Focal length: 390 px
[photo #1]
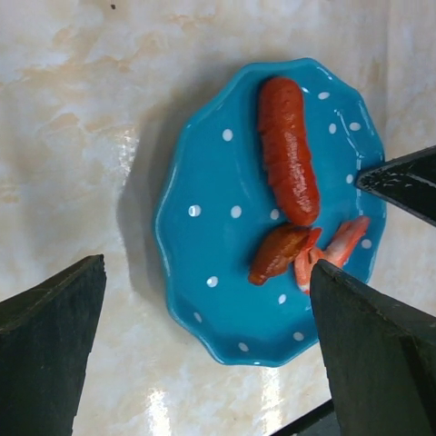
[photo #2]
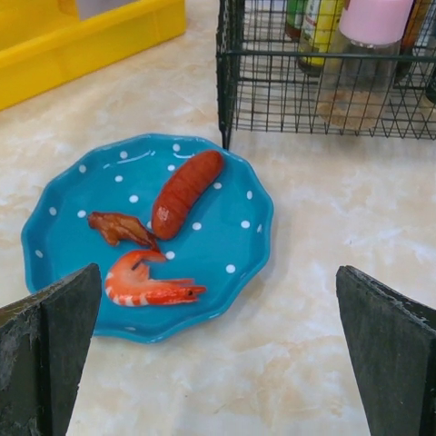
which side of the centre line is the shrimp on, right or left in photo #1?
Right
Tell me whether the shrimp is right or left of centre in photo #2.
Left
